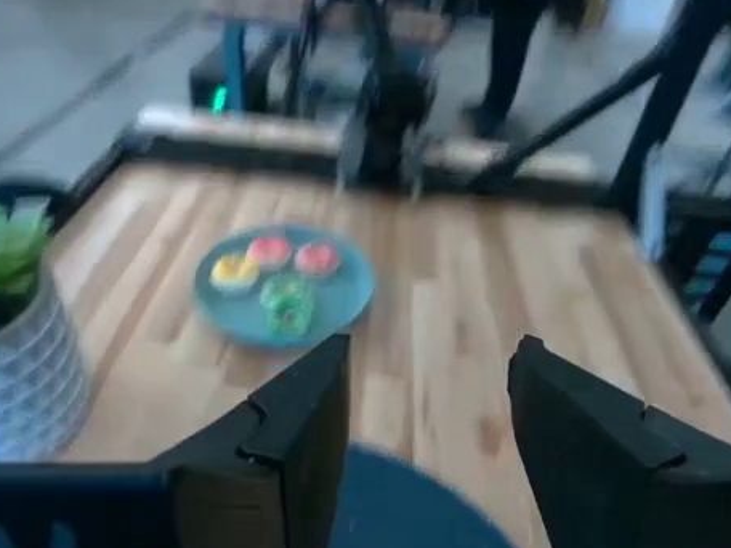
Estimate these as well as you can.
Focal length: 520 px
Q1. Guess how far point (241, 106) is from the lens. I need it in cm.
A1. 201.3 cm.

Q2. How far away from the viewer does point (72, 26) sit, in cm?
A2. 397.3 cm.

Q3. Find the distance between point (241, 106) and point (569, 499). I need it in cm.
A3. 211.2 cm.

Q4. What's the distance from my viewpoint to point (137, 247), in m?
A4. 0.608 m.

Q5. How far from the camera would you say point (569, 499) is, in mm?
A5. 77 mm.

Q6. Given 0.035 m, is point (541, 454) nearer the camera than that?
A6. Nope.

